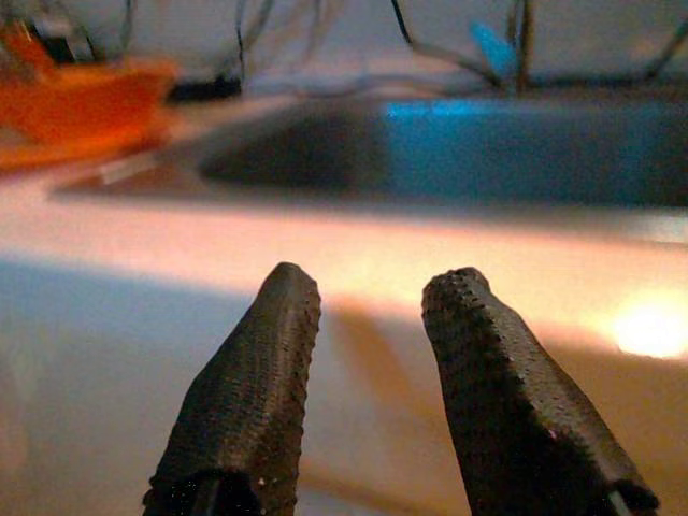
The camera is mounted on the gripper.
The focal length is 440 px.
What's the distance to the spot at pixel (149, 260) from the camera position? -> roughly 0.167 meters
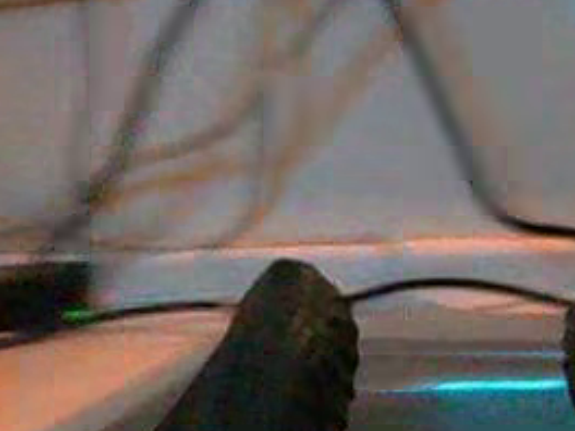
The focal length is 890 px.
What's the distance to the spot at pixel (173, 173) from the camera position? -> roughly 0.533 meters
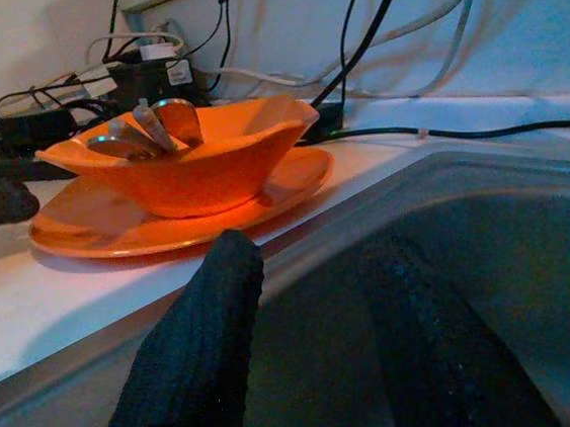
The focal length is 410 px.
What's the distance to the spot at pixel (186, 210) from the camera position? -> roughly 0.264 meters
